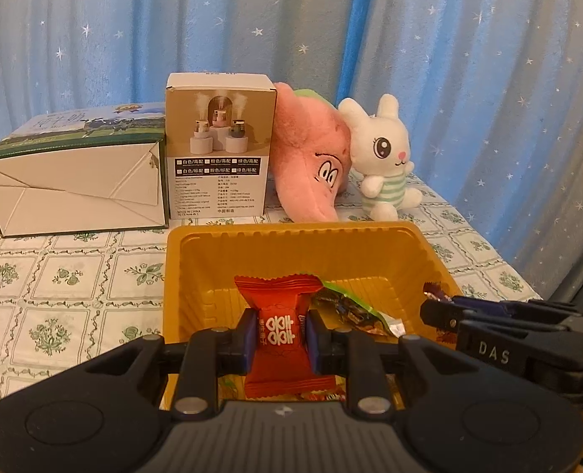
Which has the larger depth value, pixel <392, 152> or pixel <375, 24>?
Pixel <375, 24>
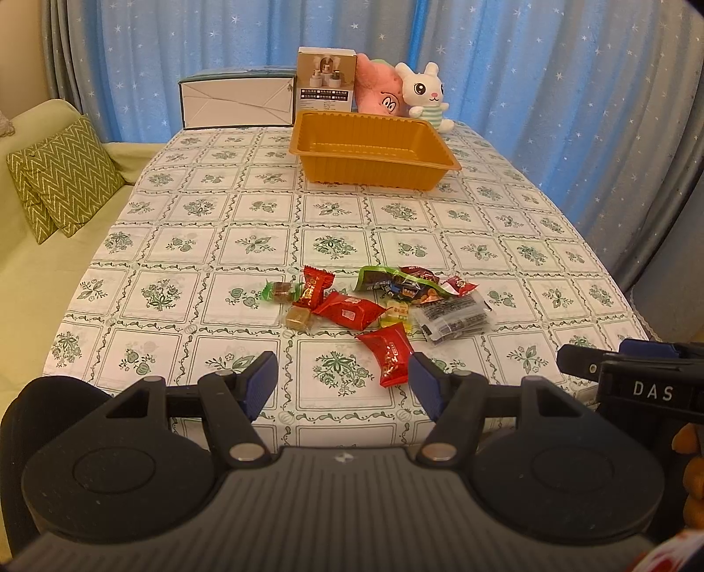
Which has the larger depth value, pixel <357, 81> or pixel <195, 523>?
Pixel <357, 81>
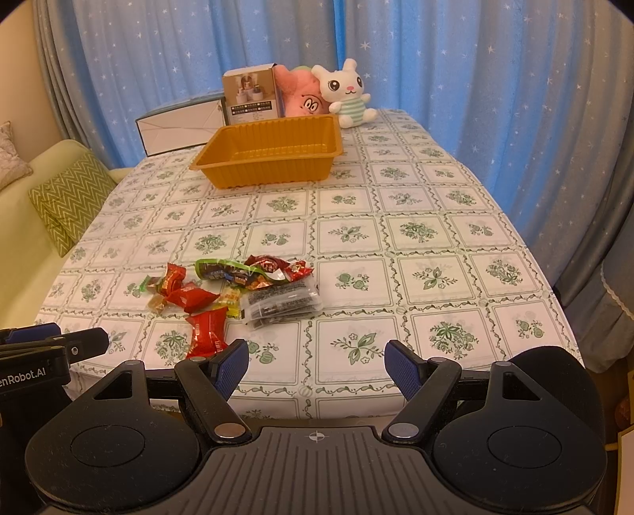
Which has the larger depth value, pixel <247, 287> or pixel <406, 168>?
Pixel <406, 168>
